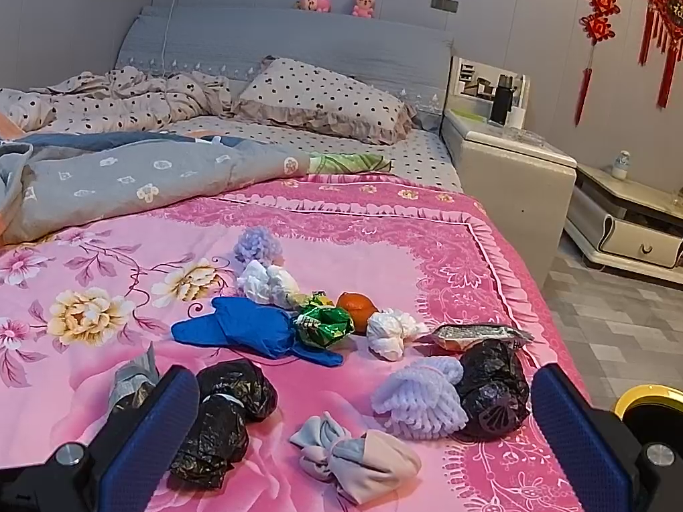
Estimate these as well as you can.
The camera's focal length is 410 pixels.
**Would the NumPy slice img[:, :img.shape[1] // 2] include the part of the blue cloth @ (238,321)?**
yes

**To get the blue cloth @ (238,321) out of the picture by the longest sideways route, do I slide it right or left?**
right

